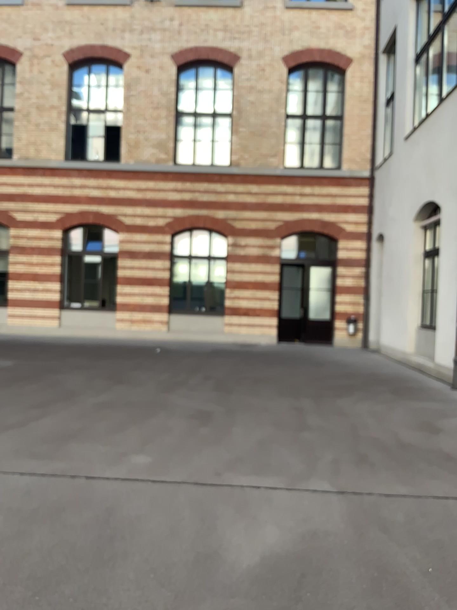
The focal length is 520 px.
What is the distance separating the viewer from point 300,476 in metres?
3.86

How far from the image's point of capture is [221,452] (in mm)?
4328

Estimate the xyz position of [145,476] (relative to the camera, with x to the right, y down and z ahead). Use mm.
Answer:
(-604, 1240, 3693)

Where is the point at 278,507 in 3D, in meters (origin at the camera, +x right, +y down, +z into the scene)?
(0.31, 1.30, 3.29)

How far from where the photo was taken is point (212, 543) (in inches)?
110

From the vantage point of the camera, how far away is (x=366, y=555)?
2.73m

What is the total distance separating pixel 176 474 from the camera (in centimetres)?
378

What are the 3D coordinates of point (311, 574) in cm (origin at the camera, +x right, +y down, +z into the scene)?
(40, 133, 254)

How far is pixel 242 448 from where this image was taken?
4.47 metres

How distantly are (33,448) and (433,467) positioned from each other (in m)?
3.23

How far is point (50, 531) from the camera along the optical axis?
284cm

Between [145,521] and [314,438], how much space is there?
7.29ft

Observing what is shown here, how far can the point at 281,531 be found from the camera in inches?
117

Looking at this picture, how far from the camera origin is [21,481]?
350 centimetres
